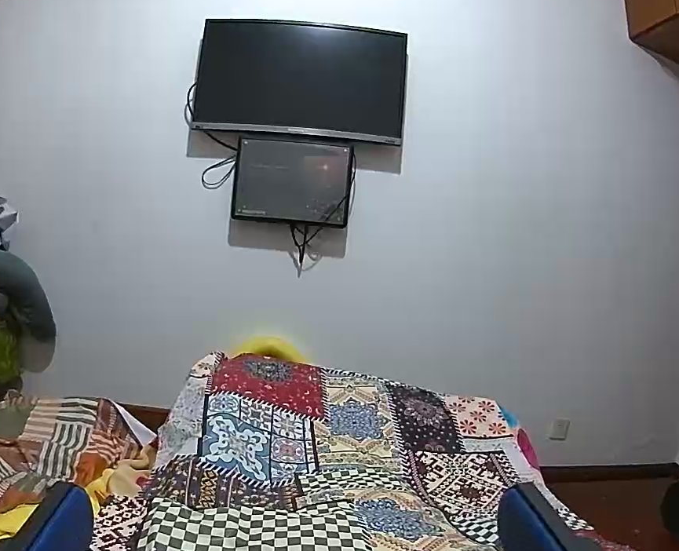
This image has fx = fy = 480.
Operator: What's the depth to the spot at pixel <514, 101>? Answer in meters.
Robot: 1.73 meters
Operator: Checking: how far is the television seen at <299, 78> from my camera right now? Answer in meters.
Robot: 1.60 meters
Operator: The smaller screen seen at <293, 180> is it farther from camera than the bedspread seen at <371, 518>? (yes/no)
Robot: Yes
Operator: If I'm looking through this camera, how far away is the spot at pixel <377, 391>? Answer in meters.
Robot: 1.04 meters
Operator: Work out how far the spot at pixel <158, 179> is from the camera's viewpoint. Answer in meters.
Robot: 1.65 meters
Operator: which is nearer, the spot at pixel <30, 534> or the spot at pixel <220, 260>
Robot: The spot at pixel <30, 534>
Operator: What's the straight distance from the television seen at <299, 78> over to the smaller screen seen at <293, 180>? Answer in meters.
Robot: 0.37 meters
